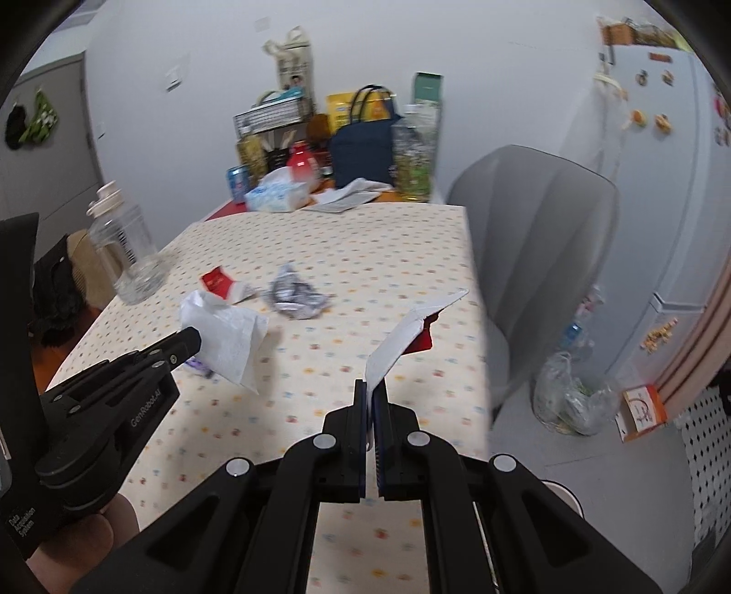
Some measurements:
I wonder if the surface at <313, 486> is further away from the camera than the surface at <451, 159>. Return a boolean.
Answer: false
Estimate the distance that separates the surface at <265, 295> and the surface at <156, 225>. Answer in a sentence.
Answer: The surface at <156, 225> lies at a distance from the surface at <265, 295> of about 1.459 metres.
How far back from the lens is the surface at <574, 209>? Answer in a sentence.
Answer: From the lens, the surface at <574, 209> is about 0.419 metres away.
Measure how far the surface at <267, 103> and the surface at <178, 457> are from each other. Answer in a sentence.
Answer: The estimated distance from the surface at <178, 457> to the surface at <267, 103> is 0.984 metres.
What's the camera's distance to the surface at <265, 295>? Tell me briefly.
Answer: The surface at <265, 295> sits 0.320 metres from the camera.
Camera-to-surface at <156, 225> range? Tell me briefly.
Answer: The scene depth at the surface at <156, 225> is 1.203 metres.
